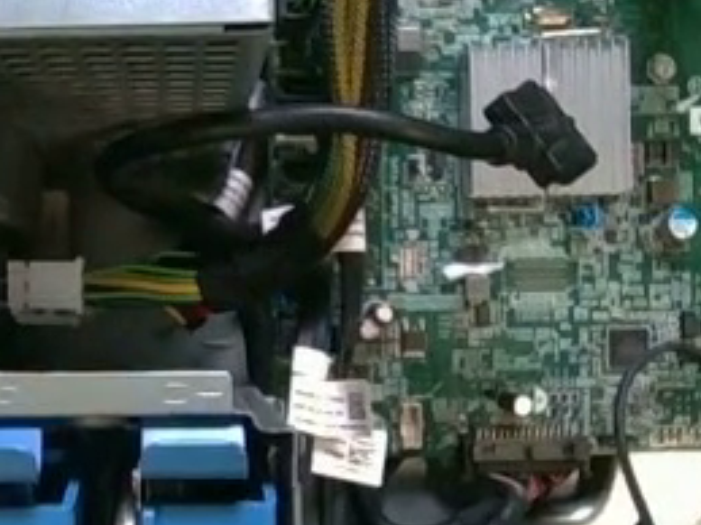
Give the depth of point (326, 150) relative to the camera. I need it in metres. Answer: 0.234 metres.
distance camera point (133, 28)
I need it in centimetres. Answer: 15.6 centimetres.
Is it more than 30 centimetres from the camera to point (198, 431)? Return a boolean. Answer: False
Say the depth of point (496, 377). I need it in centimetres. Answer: 31.4 centimetres.
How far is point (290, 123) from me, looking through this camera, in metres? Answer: 0.219 metres.
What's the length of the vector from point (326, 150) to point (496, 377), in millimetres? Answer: 108 millimetres.
